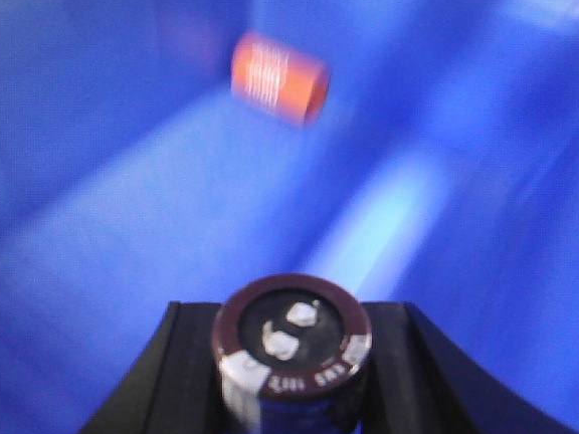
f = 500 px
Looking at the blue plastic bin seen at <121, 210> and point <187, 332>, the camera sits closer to point <187, 332>.
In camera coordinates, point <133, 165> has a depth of 40 centimetres.
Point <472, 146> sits 45 centimetres from the camera.
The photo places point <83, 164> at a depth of 37 centimetres.
